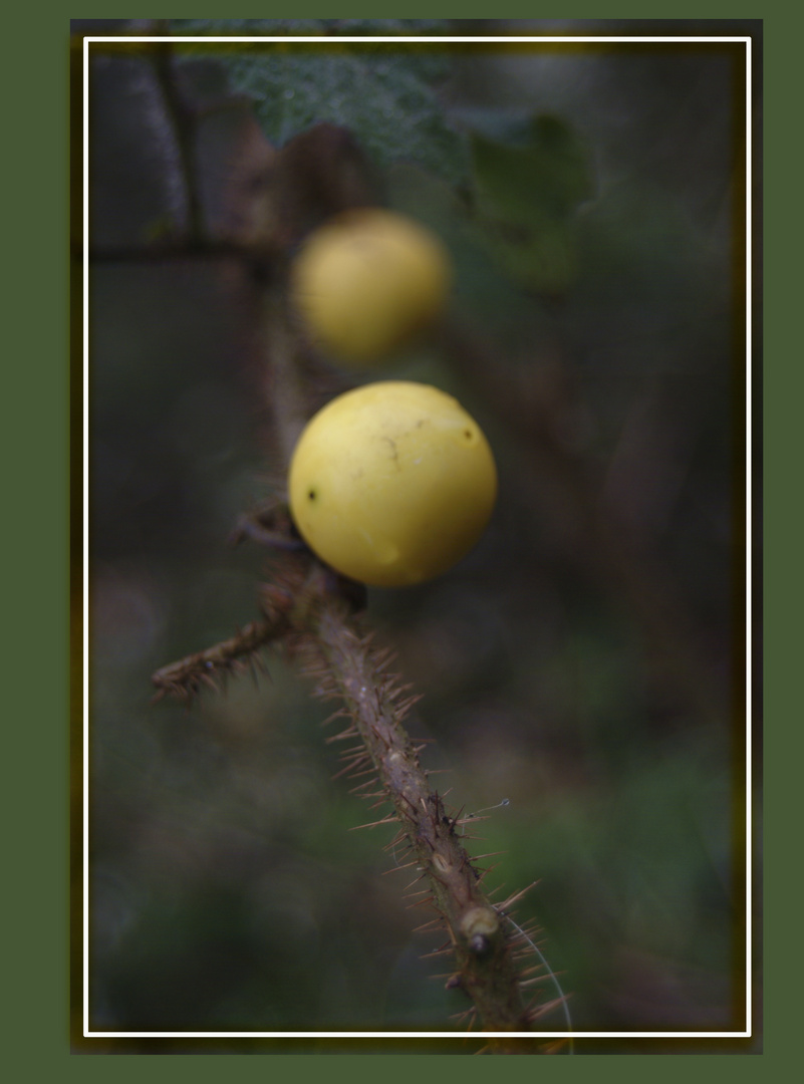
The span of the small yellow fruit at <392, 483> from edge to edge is 2.1 centimetres.
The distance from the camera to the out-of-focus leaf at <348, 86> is 12.7 centimetres.
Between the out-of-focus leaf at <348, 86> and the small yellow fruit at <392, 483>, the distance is 5.0 centimetres.
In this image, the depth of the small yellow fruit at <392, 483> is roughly 11.0 centimetres.
